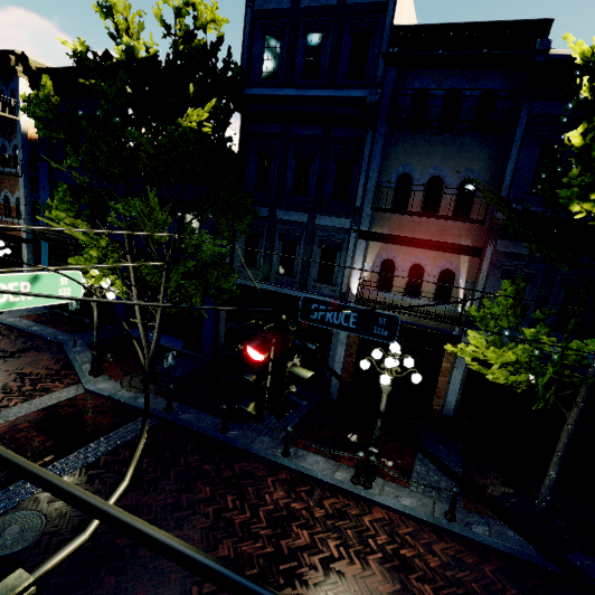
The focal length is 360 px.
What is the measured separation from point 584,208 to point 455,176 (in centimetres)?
568

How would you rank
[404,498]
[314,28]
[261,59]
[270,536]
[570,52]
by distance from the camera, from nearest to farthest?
[270,536] → [404,498] → [570,52] → [314,28] → [261,59]

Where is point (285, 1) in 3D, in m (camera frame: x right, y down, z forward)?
(-0.33, -9.84, 12.56)

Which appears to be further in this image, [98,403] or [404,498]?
[98,403]

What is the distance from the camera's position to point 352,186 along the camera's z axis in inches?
501

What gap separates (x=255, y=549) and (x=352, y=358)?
724 cm

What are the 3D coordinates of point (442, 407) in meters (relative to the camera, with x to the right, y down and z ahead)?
(4.94, 3.75, 11.68)

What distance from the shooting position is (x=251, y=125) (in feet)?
45.8

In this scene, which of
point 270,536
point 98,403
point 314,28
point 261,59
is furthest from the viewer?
point 261,59

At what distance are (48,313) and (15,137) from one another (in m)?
8.92

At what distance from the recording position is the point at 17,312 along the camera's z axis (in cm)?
1828

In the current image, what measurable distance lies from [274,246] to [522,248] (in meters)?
8.38

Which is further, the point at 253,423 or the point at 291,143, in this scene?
the point at 291,143

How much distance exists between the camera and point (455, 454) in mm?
10448

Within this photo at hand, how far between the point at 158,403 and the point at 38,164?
16.0 metres

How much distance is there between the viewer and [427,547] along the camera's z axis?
719cm

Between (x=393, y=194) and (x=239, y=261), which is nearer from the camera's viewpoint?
(x=393, y=194)

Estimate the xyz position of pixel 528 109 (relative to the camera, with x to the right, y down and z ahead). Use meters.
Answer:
(6.42, -5.19, 9.83)

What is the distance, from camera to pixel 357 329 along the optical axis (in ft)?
19.4

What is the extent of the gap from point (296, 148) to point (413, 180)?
4429 mm

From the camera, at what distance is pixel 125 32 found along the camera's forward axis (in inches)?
395

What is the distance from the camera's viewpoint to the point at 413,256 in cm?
1190

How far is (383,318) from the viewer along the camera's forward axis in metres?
5.71
